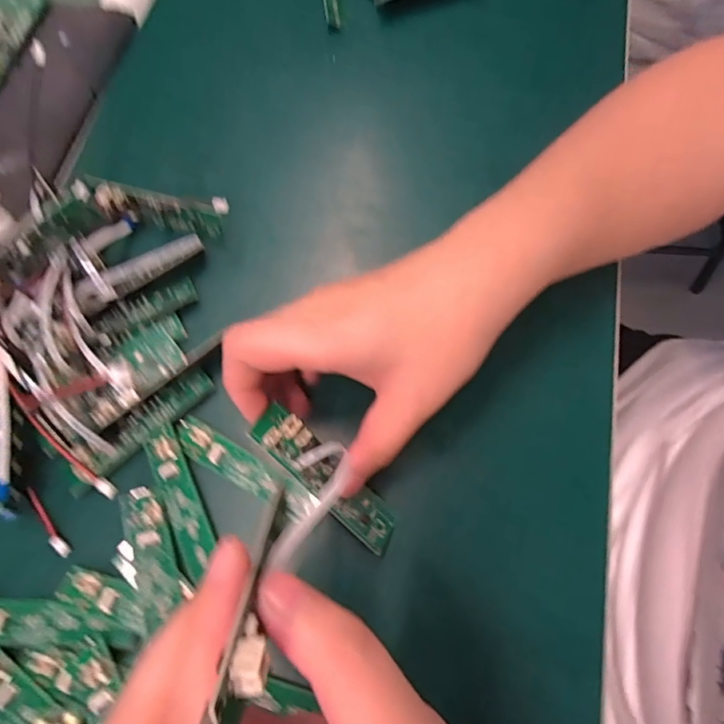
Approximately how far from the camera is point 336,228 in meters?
0.284

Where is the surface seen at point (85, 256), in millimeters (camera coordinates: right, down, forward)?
(-149, -57, 254)

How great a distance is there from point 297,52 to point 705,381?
14.45 inches

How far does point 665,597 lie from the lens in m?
0.232

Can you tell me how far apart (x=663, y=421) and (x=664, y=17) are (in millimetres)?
572

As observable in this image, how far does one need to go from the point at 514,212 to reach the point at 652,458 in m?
0.180

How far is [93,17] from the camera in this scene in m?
0.338

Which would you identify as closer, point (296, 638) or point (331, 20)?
point (296, 638)

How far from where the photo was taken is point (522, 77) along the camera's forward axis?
36.1 centimetres

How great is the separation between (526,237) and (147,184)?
235 mm

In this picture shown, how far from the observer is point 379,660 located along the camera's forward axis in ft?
0.386

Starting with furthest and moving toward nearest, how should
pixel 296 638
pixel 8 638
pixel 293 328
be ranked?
pixel 8 638 > pixel 293 328 > pixel 296 638

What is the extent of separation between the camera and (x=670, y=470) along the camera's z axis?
267 mm

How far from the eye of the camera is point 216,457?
0.236 meters

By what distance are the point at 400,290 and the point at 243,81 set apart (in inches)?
9.47

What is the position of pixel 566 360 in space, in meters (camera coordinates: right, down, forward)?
(0.116, -0.001, 0.267)

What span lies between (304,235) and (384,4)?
189 millimetres

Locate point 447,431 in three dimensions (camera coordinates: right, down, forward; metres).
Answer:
(0.048, 0.039, 0.265)

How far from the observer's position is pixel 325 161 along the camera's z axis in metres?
0.303

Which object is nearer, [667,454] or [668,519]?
[668,519]

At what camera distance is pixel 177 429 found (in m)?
0.242

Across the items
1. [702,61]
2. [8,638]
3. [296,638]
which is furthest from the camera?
[702,61]
